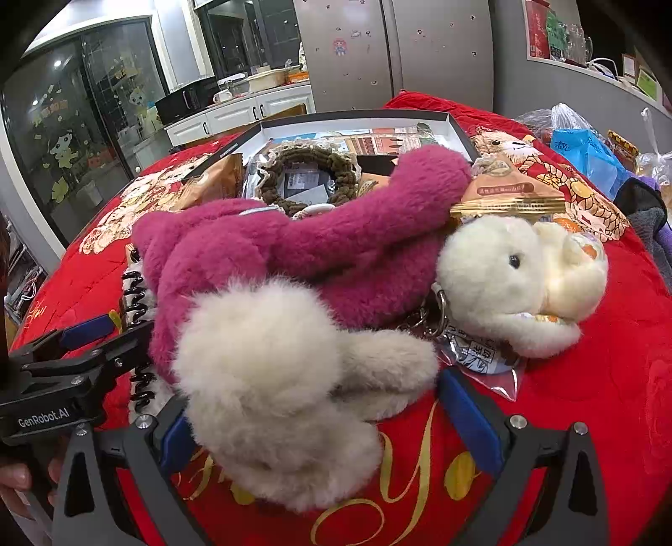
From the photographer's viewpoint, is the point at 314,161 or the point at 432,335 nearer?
the point at 432,335

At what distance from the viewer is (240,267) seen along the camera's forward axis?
85mm

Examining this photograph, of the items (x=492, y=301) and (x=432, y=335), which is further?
(x=432, y=335)

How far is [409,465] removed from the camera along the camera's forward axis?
8.5 centimetres

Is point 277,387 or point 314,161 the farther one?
point 314,161

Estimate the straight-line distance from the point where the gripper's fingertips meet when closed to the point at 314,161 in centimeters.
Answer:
13.6

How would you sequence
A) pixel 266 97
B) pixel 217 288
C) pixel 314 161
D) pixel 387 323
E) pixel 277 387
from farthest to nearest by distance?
pixel 266 97 > pixel 314 161 > pixel 387 323 > pixel 217 288 > pixel 277 387

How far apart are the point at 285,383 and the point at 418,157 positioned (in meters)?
0.119

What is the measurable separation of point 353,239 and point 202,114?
2.070 meters

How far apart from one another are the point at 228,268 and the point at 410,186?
8.3 cm

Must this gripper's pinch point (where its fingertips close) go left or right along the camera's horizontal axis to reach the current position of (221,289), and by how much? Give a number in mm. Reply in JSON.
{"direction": "left", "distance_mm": 38}

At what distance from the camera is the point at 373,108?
1.010 m

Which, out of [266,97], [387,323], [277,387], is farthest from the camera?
[266,97]

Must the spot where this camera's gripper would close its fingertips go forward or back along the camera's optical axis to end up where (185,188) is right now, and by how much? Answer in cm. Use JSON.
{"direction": "forward", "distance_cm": 4.5}

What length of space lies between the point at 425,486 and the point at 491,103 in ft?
4.708

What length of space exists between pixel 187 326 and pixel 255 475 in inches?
2.11

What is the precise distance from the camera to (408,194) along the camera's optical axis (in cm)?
10.4

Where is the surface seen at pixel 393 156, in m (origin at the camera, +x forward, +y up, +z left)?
(0.178, 0.104, -0.049)

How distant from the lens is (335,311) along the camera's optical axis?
10.3cm

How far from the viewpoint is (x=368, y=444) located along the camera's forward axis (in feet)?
0.265

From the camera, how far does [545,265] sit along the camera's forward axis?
0.084 metres

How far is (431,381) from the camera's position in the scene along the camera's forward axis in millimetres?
91

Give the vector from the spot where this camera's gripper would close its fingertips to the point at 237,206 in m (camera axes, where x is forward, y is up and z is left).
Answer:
(0.003, 0.083, 0.053)

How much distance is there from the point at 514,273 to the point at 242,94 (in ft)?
6.894

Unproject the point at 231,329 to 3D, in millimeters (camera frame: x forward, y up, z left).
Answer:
(66, -11, 27)

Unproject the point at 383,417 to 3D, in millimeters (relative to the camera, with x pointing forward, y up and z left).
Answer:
(93, -51, -21)

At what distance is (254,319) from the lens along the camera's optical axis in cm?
6.7
